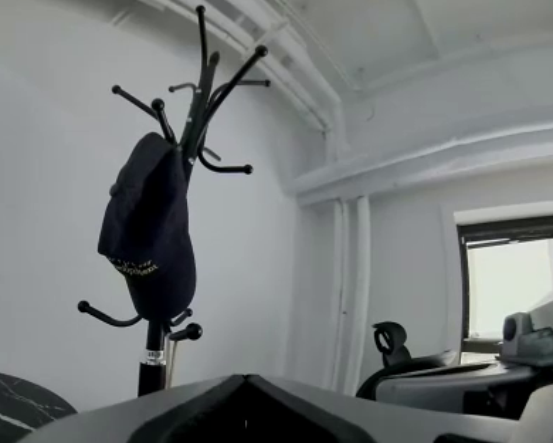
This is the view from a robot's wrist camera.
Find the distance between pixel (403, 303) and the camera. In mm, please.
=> 1309 millimeters
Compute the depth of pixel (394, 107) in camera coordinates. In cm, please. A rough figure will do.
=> 177 centimeters
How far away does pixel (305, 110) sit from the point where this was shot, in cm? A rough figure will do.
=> 189 centimeters
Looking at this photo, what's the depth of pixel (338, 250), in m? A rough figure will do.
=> 1.64 meters
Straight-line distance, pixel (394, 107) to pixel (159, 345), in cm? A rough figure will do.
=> 229 centimeters
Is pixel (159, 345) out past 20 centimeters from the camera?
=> yes
